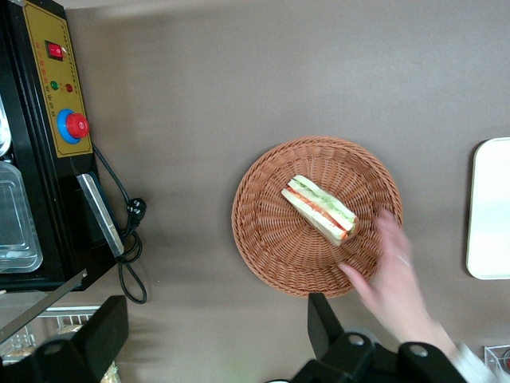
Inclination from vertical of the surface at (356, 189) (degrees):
88°
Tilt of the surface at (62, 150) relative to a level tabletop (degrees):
86°
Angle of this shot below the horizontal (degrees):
77°
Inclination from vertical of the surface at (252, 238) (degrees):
33°
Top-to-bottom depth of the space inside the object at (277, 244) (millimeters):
43 mm
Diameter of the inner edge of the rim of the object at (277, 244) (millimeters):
271 mm
